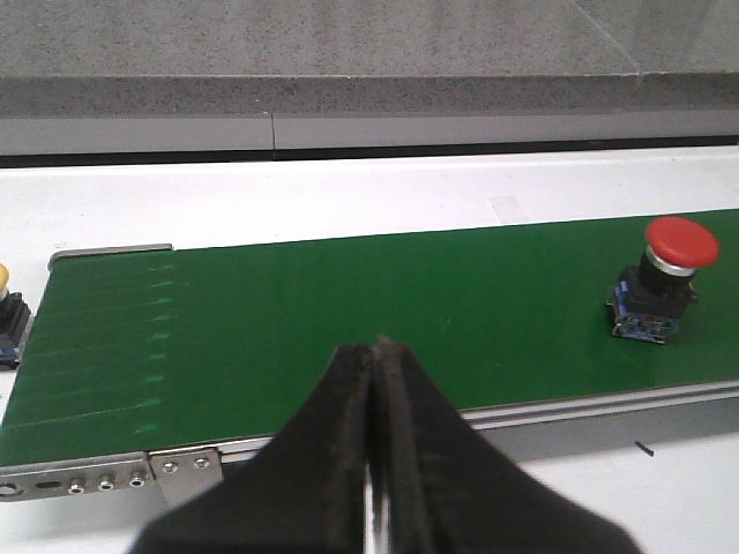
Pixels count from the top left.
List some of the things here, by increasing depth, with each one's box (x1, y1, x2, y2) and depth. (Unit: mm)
1. green board: [0, 210, 739, 465], 331 mm
2. red-topped black button: [645, 216, 719, 268], 333 mm

